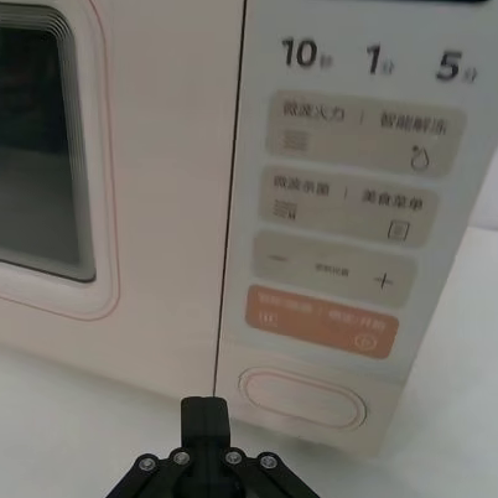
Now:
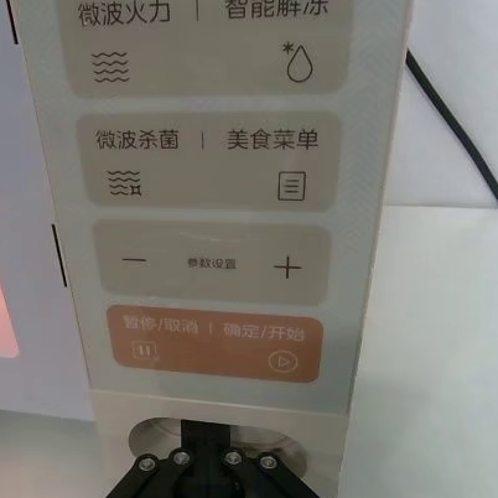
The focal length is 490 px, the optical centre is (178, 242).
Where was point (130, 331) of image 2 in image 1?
[262, 304]
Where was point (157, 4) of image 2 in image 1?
[336, 109]
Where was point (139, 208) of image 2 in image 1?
[290, 227]
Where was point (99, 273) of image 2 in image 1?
[251, 262]
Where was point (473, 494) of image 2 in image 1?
[485, 468]
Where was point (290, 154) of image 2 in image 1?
[402, 211]
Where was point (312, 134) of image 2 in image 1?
[419, 202]
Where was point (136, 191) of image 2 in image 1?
[292, 216]
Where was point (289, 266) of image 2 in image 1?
[384, 280]
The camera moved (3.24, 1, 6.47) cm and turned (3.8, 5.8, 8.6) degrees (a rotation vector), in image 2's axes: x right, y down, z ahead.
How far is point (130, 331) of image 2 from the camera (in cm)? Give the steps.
In image 1: (262, 304)
Lens distortion: small
With the camera's turn undone = (262, 304) rotated by (-3.8, -5.8, -8.6) degrees = (223, 327)
Disparity in x = 223 - 130 = 93 px
Pixels from centre = 223 - 178 = 45 px
Depth = (focal length × move right - pixels from centre × move ahead) / disparity = (490 × 3.24 - 45 × 6.47) / 93 = (1587.6 - 291.15) / 93 = 1296.45 / 93 = 13.9 cm
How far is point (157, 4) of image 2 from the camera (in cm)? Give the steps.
In image 1: (336, 109)
Lens distortion: small
With the camera's turn undone = (336, 109) rotated by (-3.8, -5.8, -8.6) degrees = (263, 129)
Disparity in y = 129 - 4 = 125 px
Pixels from centre = 129 - 242 = -113 px
Depth = (focal length × move down - pixels from centre × move ahead) / disparity = (490 × 1 - (-113) × 6.47) / 125 = (490 - (-731.11)) / 125 = 1221.11 / 125 = 9.8 cm
